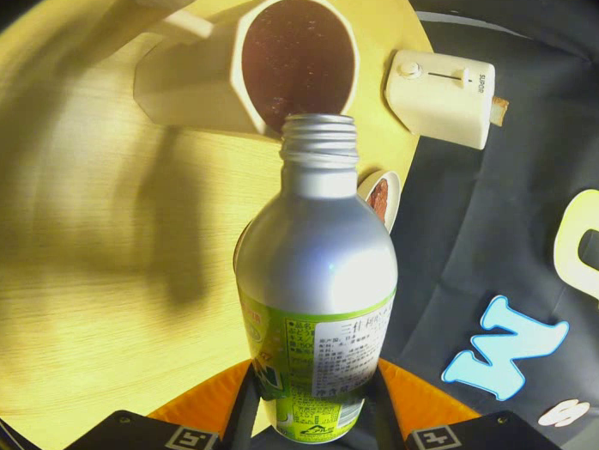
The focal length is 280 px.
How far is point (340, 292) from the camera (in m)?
0.08
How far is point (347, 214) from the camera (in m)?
0.09
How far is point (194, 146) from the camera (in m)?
0.20
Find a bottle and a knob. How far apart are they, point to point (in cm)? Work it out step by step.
Bottle: pixel (316, 276), depth ≈ 8.1 cm
Knob: pixel (409, 69), depth ≈ 32.1 cm
Gap in the image plane ≈ 35.6 cm
Depth gap = 32.1 - 8.1 = 24.0 cm
Total distance = √(gap in the image plane² + depth gap²) = √(35.6² + 24.0²) = 42.9 cm
